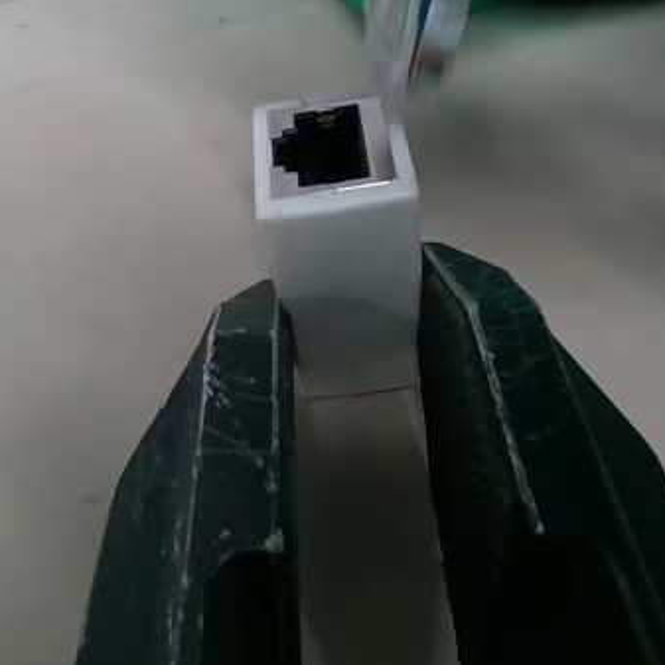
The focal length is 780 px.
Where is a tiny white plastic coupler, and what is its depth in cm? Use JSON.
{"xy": [336, 218], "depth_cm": 8.3}
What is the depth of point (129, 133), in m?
0.150
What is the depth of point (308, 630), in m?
0.077
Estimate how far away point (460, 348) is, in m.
0.074
